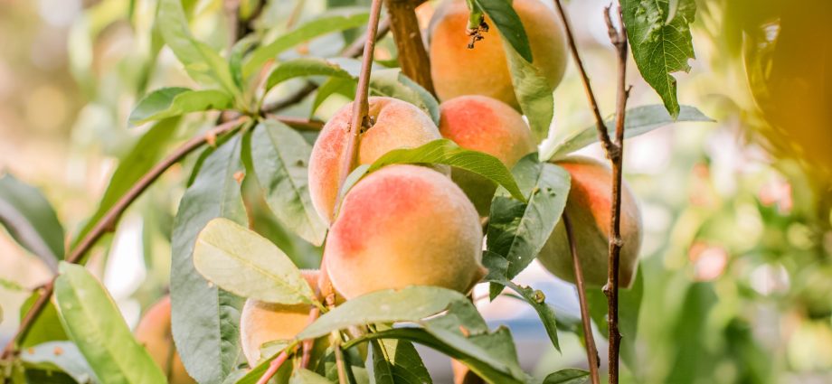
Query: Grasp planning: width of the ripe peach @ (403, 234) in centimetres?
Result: 6.2
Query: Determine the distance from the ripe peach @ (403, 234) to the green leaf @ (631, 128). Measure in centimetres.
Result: 19.7
